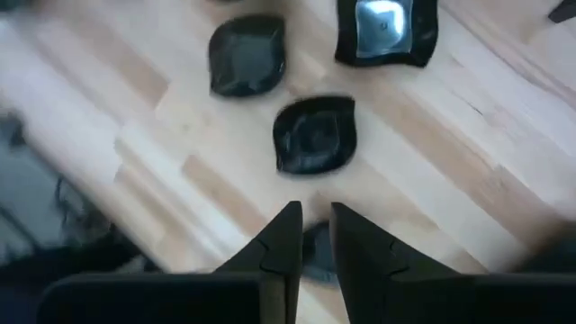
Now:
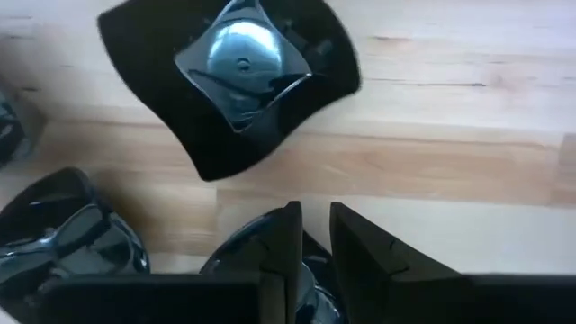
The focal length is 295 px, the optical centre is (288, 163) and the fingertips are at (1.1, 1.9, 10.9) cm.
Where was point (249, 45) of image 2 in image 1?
[393, 19]
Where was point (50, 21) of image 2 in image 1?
out of view
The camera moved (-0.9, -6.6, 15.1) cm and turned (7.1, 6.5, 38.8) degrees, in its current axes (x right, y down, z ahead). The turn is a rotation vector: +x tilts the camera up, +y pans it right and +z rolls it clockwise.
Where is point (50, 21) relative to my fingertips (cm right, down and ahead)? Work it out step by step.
Match in image 1: out of view, so can't triangulate
Estimated depth ~ 16.2 cm
Right of the camera ~ -13.2 cm
Down from the camera ~ -7.9 cm
Offset = (right, down, depth) - fingertips = (-13.2, -7.9, 16.2) - (1.1, 1.9, 10.9) = (-14.3, -9.8, 5.3) cm
Between the fingers? no
